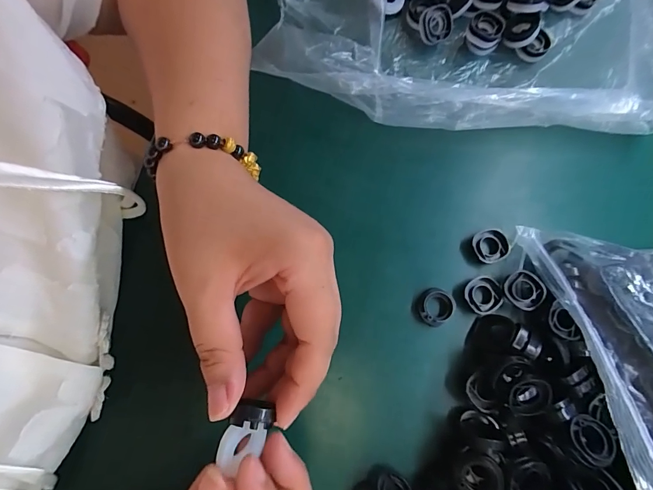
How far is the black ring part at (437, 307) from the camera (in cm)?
25.5
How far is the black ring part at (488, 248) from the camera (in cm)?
26.6
